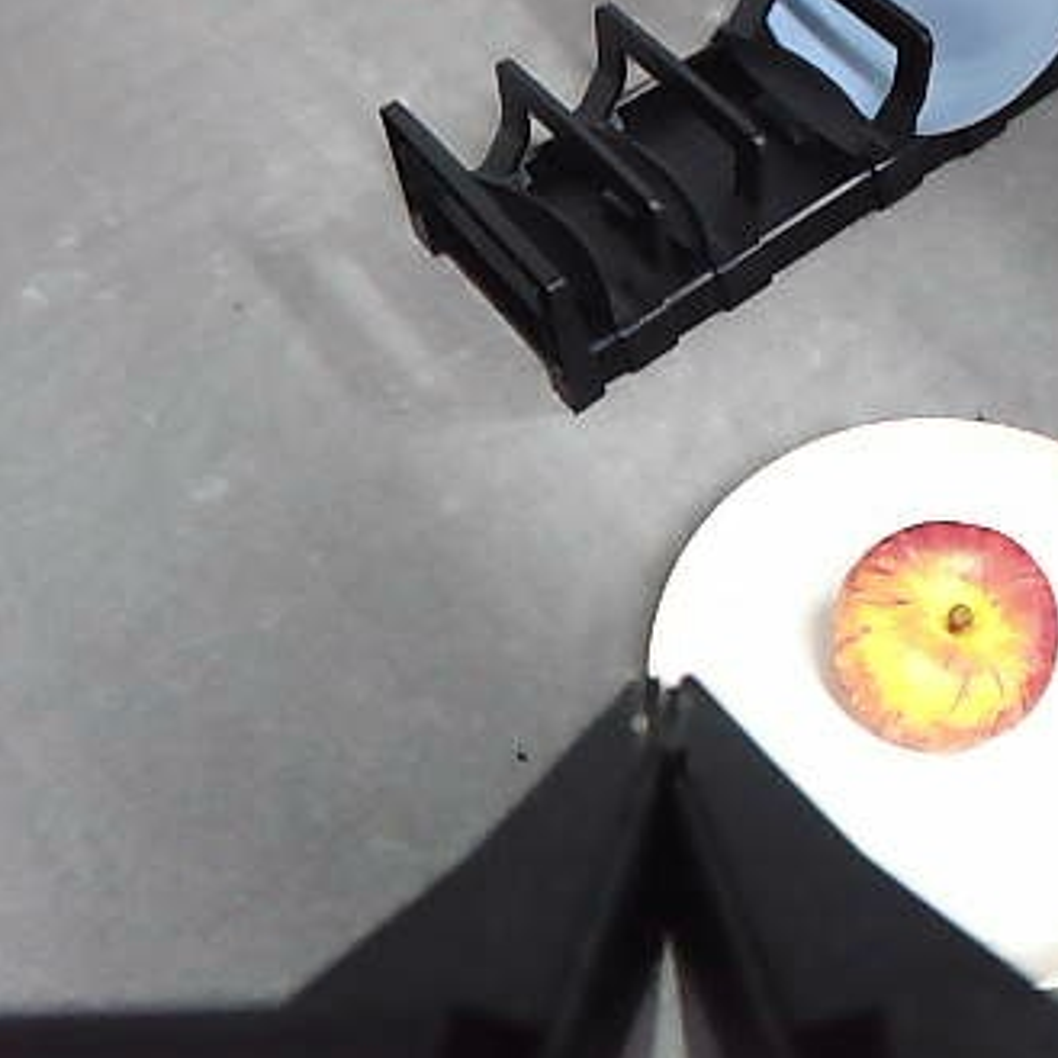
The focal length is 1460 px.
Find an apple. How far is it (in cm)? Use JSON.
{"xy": [943, 619], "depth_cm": 47.2}
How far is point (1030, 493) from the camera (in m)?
0.532
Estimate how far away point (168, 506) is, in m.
0.569
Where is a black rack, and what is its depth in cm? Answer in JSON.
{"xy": [609, 284], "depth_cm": 58.2}
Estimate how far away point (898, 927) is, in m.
0.086
